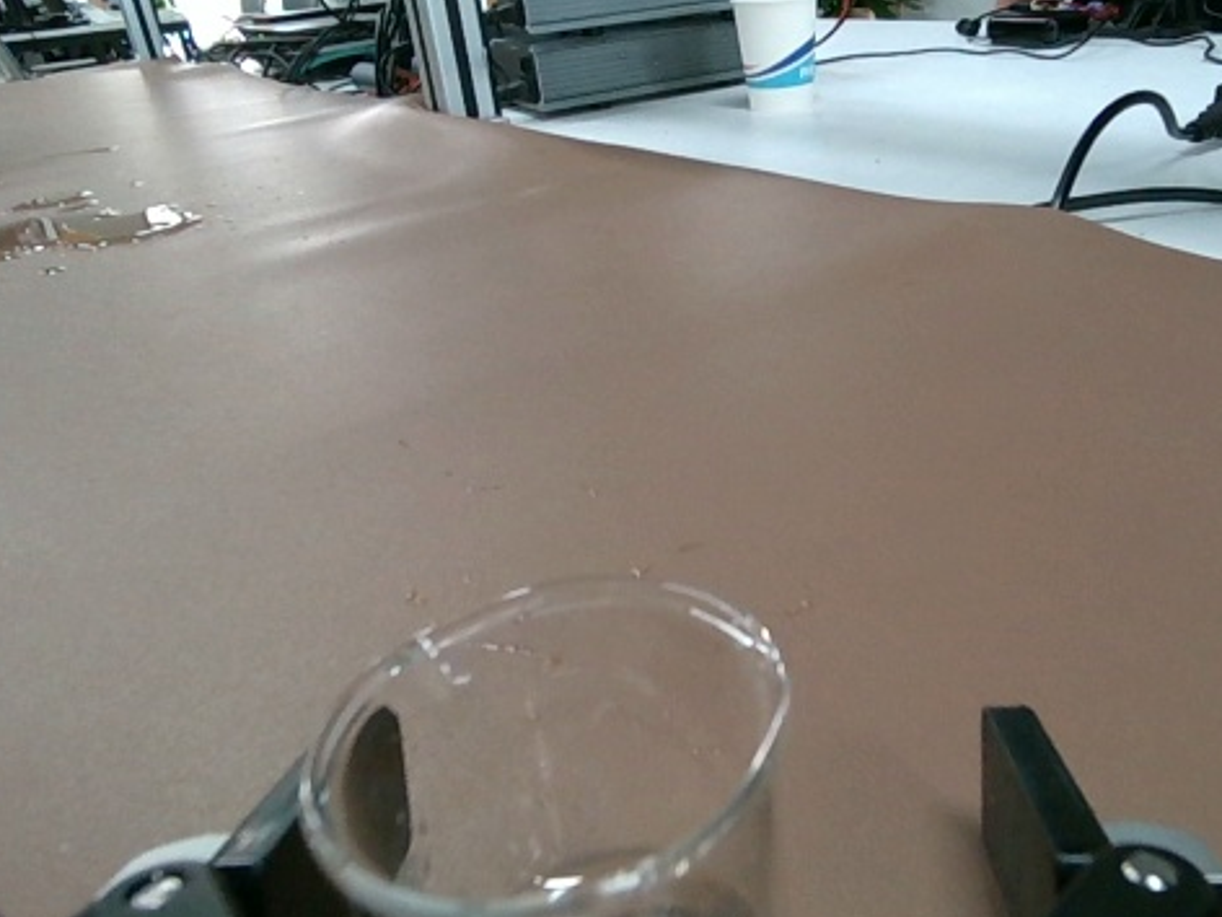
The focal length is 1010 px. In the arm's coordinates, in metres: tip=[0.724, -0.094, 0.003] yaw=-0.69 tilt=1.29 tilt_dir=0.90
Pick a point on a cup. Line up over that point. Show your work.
Cup: at (539, 786)
Spot straight below the gripper: (699, 781)
Error right in the picture ≈ -0.027 m
Error up in the picture ≈ 0.000 m
Picture right, in the arm's axes = (cos(yaw), sin(yaw)) = (cos(-0.69), sin(-0.69)) = (0.771, -0.637)
Picture up, in the arm's axes = (-sin(yaw), cos(yaw)) = (0.637, 0.771)
Move = error right × picture right + error up × picture up = -0.027 × (0.771, -0.637) + 0.000 × (0.637, 0.771) = (-0.021, 0.017) m
Target = tip + move = (0.724, -0.094) + (-0.021, 0.017) = (0.703, -0.077) m
Distance to move = √((-0.021)² + 0.017²) = 0.027 m
Already lined up (within 0.02 m)? 0.027 ≥ 0.02, so no
